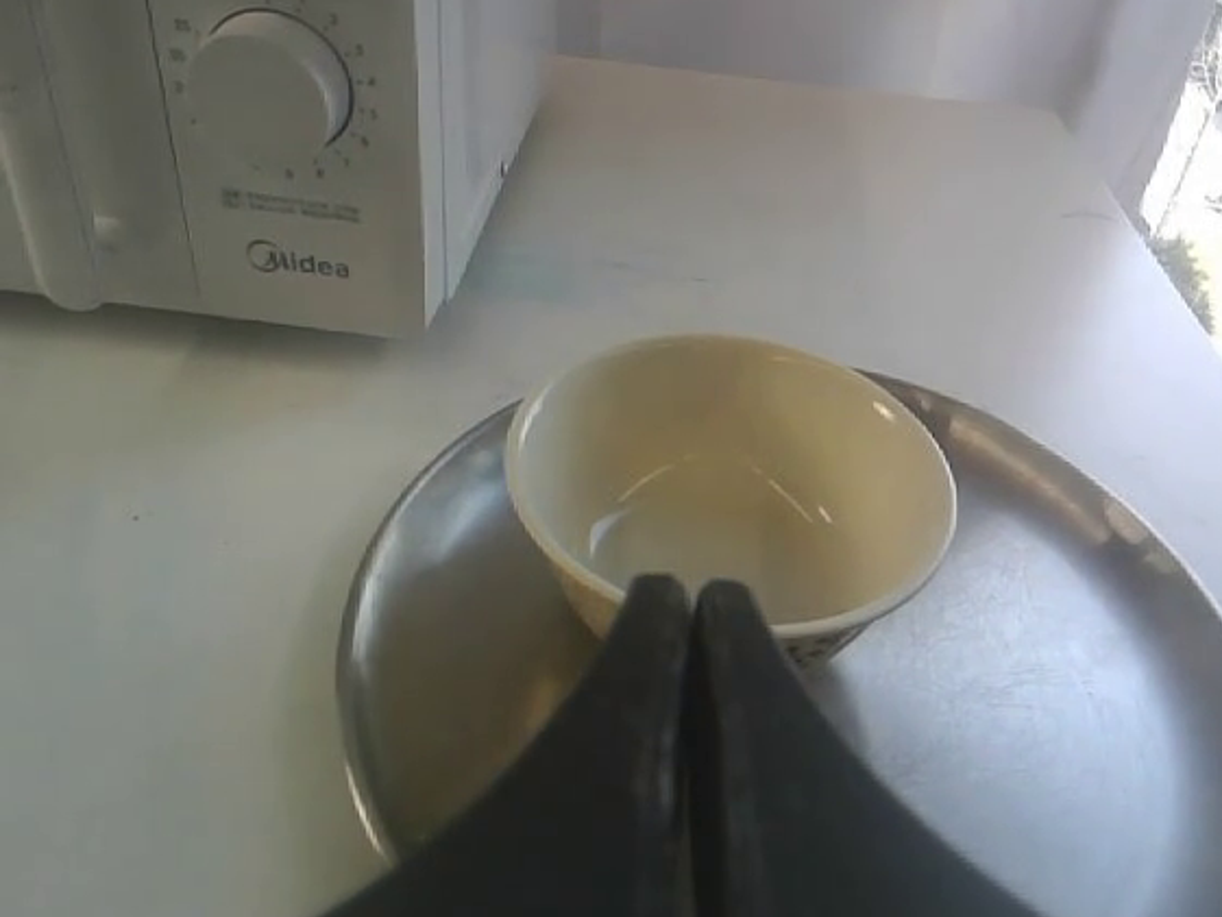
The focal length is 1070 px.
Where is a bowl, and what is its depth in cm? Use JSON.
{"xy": [732, 469], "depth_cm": 37.5}
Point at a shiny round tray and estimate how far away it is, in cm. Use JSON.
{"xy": [1066, 702], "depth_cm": 32.6}
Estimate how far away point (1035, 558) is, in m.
0.374
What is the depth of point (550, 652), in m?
0.319
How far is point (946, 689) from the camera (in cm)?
32.5
